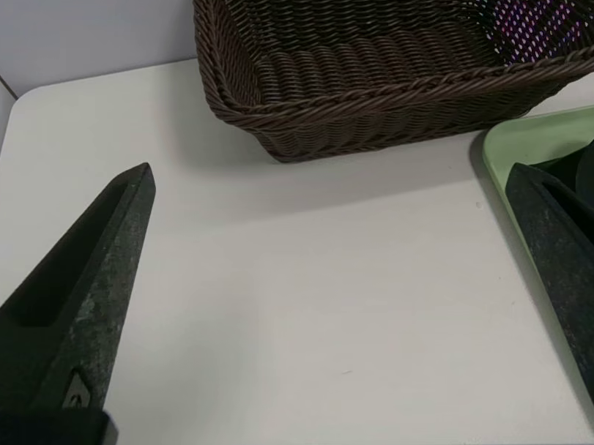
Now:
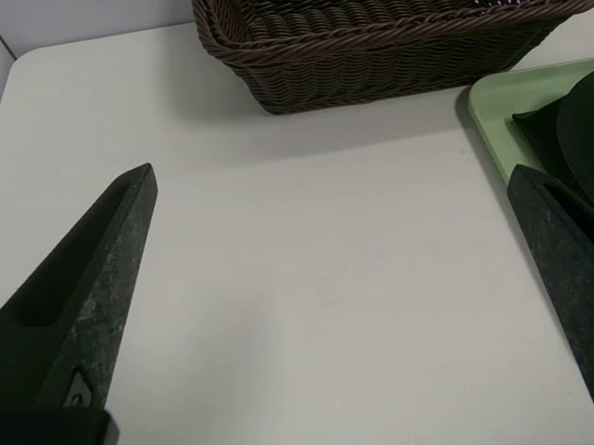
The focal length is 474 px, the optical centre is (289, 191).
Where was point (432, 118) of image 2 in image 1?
[445, 167]
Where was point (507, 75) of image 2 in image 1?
[522, 121]
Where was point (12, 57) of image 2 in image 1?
[12, 96]
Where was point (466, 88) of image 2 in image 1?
[480, 134]
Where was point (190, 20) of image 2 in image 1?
[194, 56]
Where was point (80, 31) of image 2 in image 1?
[81, 69]
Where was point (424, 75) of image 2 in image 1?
[437, 124]
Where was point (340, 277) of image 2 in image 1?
[354, 344]
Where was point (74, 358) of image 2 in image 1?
on the gripper
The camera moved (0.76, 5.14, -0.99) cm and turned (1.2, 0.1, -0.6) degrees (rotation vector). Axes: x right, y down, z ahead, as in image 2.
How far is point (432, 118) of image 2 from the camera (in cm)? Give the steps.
Match in image 1: (445, 167)
Lens distortion: small
Without the rotation = (445, 167) rotated by (-1.2, -0.1, 0.6) degrees = (444, 179)
Shift in y = 179 - 118 = 61 px
Pixels from centre = 179 - 191 = -12 px
Depth = (focal length * move down - pixels from centre * move ahead) / shift = (474 * 5.14 - (-12) * (-0.99)) / 61 = (2436.36 - 11.88) / 61 = 2424.48 / 61 = 39.7 cm
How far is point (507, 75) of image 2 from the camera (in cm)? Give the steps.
Match in image 1: (522, 121)
Lens distortion: small
Without the rotation = (522, 121) rotated by (-1.2, -0.1, 0.6) degrees = (521, 134)
Shift in y = 134 - 75 = 59 px
Pixels from centre = 134 - 191 = -57 px
Depth = (focal length * move down - pixels from centre * move ahead) / shift = (474 * 5.14 - (-57) * (-0.99)) / 59 = (2436.36 - 56.43) / 59 = 2379.93 / 59 = 40.3 cm
